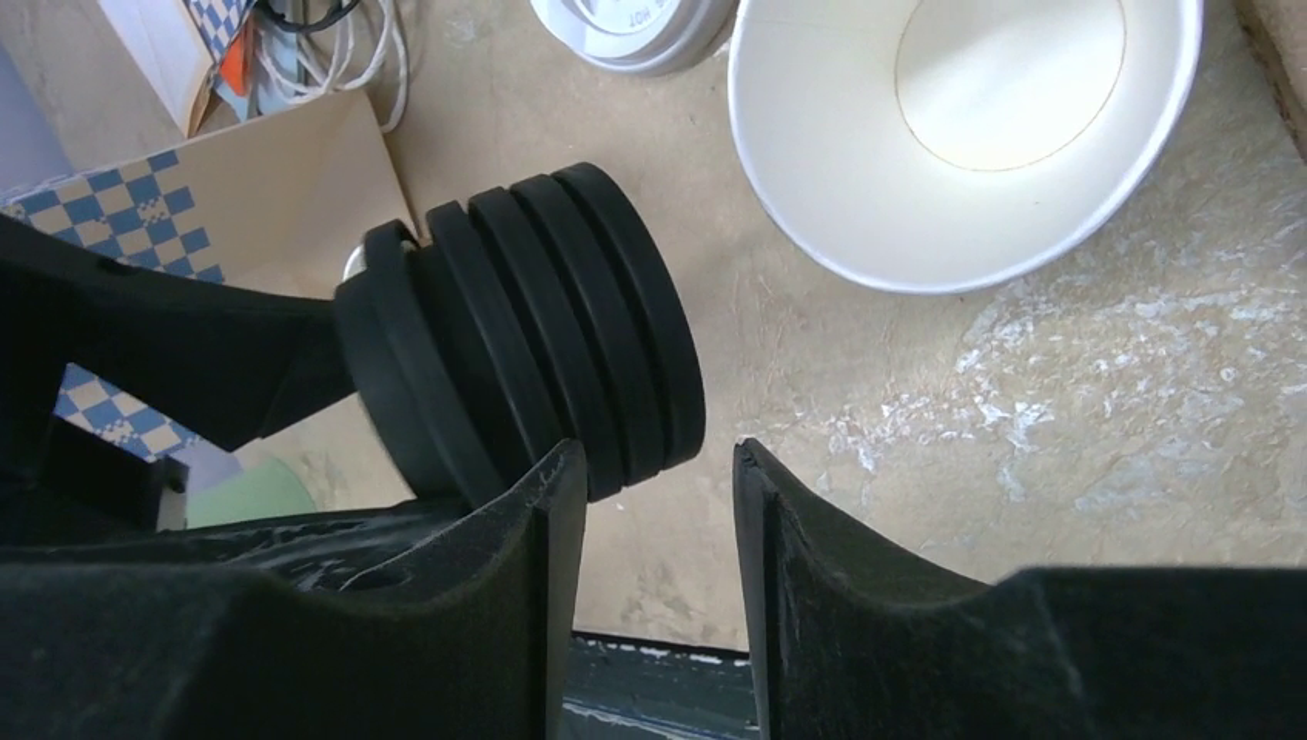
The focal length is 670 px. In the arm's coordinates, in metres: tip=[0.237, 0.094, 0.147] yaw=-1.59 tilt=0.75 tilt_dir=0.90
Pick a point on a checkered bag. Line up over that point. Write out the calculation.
Checkered bag: pixel (120, 211)
Where the gripper would land: (706, 414)
Offset right in the picture ≈ -0.287 m
Offset up in the picture ≈ 0.017 m
Picture right, in the arm's axes = (cos(yaw), sin(yaw)) = (cos(-1.59), sin(-1.59)) = (-0.019, -1.000)
Picture up, in the arm's axes = (-sin(yaw), cos(yaw)) = (1.000, -0.019)
Move = offset right × picture right + offset up × picture up = -0.287 × (-0.019, -1.000) + 0.017 × (1.000, -0.019) = (0.022, 0.287) m
Goal = tip + move = (0.237, 0.094) + (0.022, 0.287) = (0.259, 0.381) m
Length of the move = √(0.022² + 0.287²) = 0.288 m
Lined up to begin with (within 0.02 m)? 0.288 ≥ 0.02, so no
